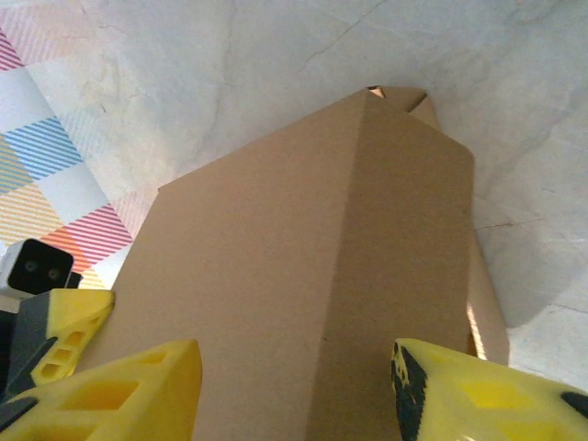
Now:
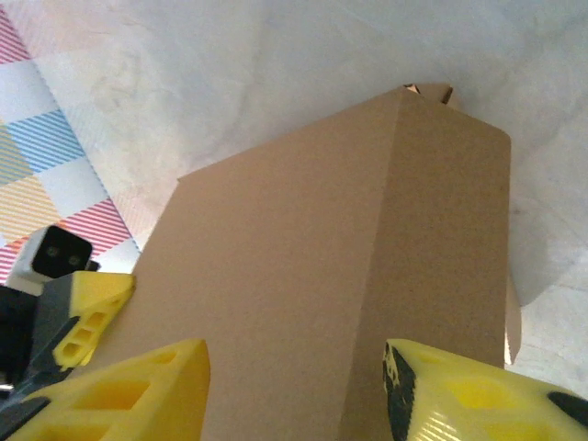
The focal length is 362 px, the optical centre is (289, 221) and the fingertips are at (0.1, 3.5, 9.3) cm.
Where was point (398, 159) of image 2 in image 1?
[360, 169]
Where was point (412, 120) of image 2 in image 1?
[375, 127]
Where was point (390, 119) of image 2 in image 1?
[352, 125]
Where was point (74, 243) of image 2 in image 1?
[54, 257]
